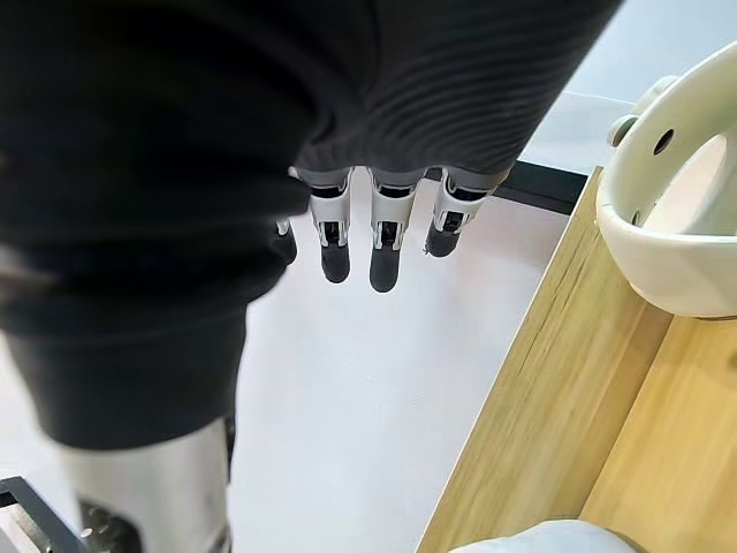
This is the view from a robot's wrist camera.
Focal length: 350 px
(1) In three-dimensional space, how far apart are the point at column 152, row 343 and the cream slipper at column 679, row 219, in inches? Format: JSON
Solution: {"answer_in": 7.2}
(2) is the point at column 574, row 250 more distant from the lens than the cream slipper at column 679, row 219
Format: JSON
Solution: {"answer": true}
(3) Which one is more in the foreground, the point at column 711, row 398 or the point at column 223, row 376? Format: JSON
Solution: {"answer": "point at column 223, row 376"}
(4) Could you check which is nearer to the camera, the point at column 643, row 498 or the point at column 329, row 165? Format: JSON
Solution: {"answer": "point at column 329, row 165"}
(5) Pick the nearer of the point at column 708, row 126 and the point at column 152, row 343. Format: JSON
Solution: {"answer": "point at column 152, row 343"}
